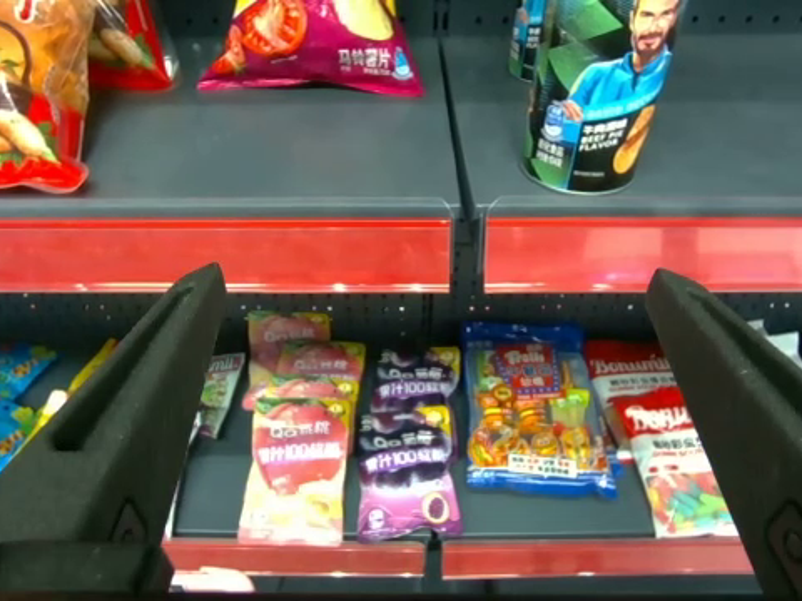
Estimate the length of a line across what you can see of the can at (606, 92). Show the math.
Physical size ≈ 6.2 cm
Edge pixels: (533, 80), (653, 101)
Size in pixels = sqrt((653 - 533)^2 + (101 - 80)^2) = 122 px
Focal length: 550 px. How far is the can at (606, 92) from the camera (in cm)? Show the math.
Distance = focal length * physical size / size in pixels = 550 * 6.2 / 122 = 28.0 cm
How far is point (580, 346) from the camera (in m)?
0.72
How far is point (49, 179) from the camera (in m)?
0.31
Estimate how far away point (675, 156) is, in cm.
33.9
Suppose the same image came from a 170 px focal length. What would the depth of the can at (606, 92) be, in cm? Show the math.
Distance = focal length * physical size / size in pixels = 170 * 6.2 / 122 = 8.6 cm
